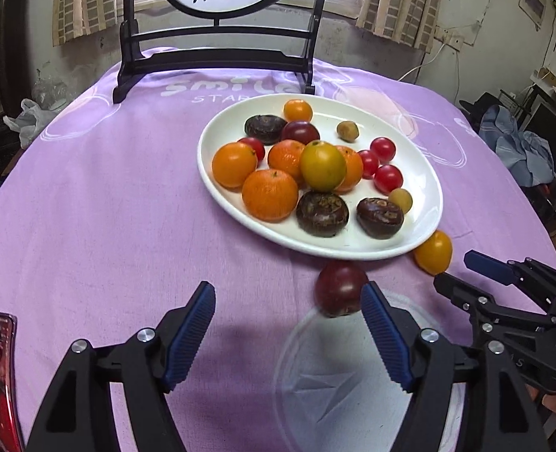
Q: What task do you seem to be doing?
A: Moving fruit with two grippers
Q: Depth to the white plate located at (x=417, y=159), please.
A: 0.265 m
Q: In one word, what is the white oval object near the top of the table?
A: Plate
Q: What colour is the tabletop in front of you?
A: Light purple
